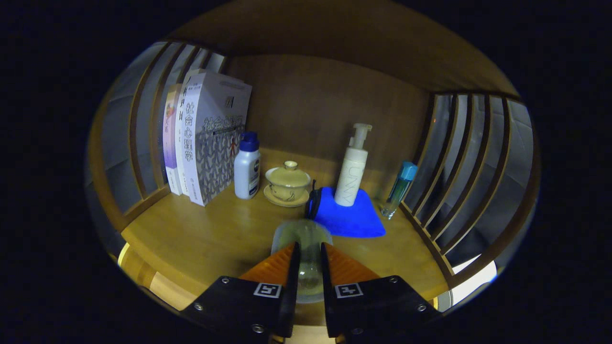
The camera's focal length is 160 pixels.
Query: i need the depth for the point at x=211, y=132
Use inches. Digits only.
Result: 8.1
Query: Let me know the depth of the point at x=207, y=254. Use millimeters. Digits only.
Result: 143
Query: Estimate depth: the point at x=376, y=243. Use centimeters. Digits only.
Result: 22.3
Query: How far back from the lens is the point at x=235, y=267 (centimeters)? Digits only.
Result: 14.1
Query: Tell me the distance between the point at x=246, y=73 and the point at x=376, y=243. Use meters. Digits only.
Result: 0.491
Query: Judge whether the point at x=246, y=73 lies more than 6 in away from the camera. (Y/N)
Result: Y
